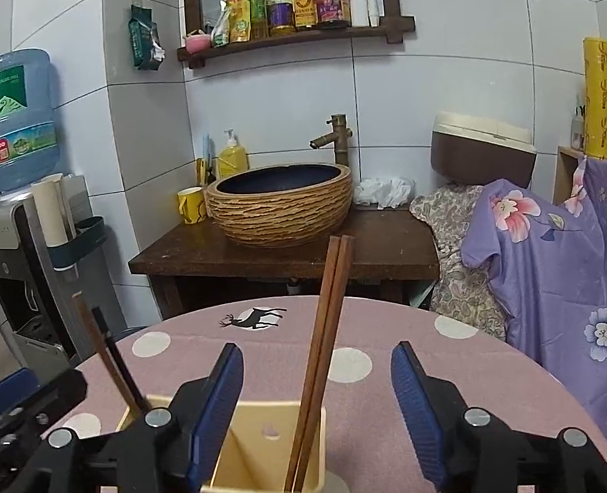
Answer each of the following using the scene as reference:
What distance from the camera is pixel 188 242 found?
967 millimetres

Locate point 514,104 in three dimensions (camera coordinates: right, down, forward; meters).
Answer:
(0.677, -0.471, 0.919)

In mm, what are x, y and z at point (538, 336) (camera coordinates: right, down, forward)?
(476, 179, 576)

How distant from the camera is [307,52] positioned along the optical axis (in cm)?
100.7

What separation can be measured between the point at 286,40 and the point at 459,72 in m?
0.55

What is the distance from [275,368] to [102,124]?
0.80 meters

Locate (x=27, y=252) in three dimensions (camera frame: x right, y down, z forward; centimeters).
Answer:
(-71.0, 0.7, 69.0)

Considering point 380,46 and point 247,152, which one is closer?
point 380,46

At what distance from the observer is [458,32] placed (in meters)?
0.87

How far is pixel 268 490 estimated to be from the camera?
25.8 cm

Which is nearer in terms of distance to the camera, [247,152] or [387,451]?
[387,451]

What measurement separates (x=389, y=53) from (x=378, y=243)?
622mm

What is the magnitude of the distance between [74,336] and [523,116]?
1558 millimetres

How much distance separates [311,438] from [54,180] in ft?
2.71

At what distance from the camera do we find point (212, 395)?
9.0cm

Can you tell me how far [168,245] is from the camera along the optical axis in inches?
37.99

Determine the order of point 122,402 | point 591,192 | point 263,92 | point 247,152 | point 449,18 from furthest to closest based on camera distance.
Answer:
point 247,152 > point 263,92 > point 449,18 > point 591,192 > point 122,402

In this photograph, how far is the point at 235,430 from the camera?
228mm

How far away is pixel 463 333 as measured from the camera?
1.573ft

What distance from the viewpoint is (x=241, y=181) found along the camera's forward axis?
103.6 cm

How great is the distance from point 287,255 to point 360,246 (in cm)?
17.3

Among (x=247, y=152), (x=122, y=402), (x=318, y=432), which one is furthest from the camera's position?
(x=247, y=152)

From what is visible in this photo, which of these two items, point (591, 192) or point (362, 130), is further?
point (362, 130)
